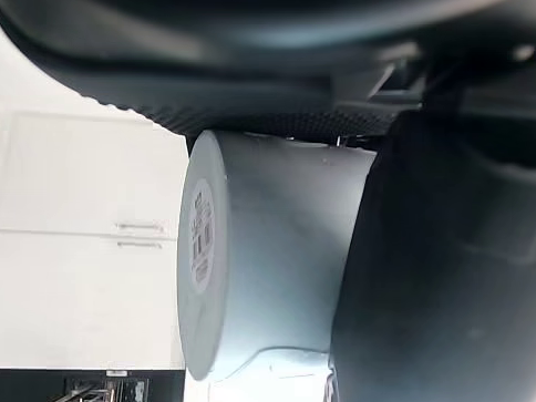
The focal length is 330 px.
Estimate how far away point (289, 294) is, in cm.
7.0
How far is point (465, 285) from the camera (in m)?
0.047
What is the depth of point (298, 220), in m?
0.071
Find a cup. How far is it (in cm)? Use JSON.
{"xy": [259, 287], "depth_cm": 6.9}
